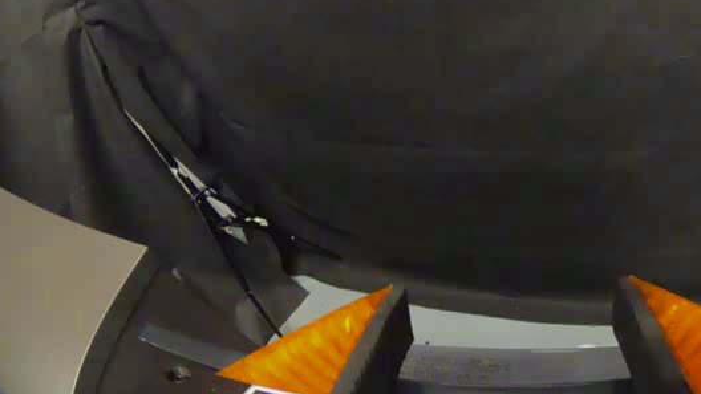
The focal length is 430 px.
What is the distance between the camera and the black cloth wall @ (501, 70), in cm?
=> 58.4
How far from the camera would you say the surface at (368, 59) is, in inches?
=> 26.1
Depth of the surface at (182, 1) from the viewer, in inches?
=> 29.1
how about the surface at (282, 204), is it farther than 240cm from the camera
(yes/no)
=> no
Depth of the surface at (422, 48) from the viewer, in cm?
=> 60.9
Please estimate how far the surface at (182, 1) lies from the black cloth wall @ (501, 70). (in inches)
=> 24.9
